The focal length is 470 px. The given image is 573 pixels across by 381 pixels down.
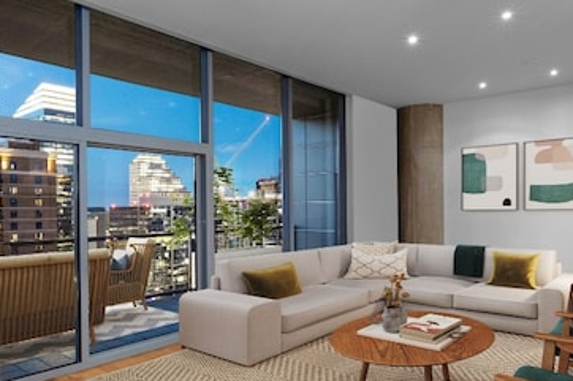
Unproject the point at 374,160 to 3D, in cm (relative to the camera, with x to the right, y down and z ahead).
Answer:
(129, -42, 683)

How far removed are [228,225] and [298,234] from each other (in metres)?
1.23

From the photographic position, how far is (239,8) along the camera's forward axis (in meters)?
3.84

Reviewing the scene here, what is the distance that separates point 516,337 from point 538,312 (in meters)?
0.30

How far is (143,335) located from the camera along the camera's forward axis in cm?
422

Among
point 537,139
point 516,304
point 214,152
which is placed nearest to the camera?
point 516,304

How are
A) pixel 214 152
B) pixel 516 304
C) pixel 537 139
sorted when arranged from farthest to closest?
pixel 537 139, pixel 214 152, pixel 516 304

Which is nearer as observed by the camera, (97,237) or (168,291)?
(97,237)

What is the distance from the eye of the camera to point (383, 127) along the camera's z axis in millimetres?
7071

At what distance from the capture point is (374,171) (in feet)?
22.3

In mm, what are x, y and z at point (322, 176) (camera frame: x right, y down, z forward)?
(480, -174, 6249)

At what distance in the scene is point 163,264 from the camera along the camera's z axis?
4.57m

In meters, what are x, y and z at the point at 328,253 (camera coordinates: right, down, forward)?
(0.48, 0.73, 5.27)

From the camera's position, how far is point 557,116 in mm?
5988

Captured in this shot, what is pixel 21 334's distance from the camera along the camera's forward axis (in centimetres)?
352

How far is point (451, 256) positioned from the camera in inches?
205

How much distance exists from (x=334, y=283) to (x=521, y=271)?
190 centimetres

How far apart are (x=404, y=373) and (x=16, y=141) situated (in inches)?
129

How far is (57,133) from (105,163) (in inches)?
18.8

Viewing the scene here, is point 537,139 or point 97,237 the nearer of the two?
point 97,237

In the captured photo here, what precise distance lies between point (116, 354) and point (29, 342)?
0.66m

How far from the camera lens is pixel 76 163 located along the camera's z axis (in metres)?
3.75

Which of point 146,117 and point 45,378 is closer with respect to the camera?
point 45,378
